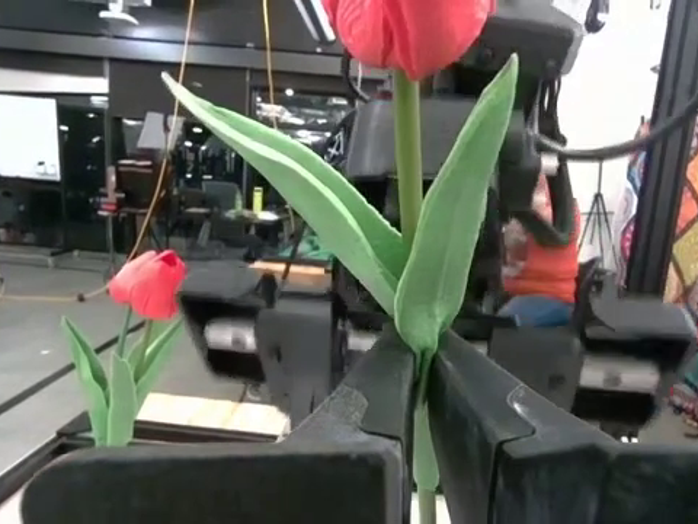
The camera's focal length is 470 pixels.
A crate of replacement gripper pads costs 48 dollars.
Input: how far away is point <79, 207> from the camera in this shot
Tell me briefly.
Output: Looks like 500.7cm.
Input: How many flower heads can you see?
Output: Two
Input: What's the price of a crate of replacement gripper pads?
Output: A crate of replacement gripper pads costs 48 dollars.
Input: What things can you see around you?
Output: Tulips, black gripper fingers, robot arms, a whiteboard, a tripod, hanging cables
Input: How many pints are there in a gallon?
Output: Eight pints
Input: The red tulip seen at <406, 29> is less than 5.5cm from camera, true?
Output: No
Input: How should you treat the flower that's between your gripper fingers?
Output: Hold it lightly by the stem so that you don't crush it or bend the leaves.
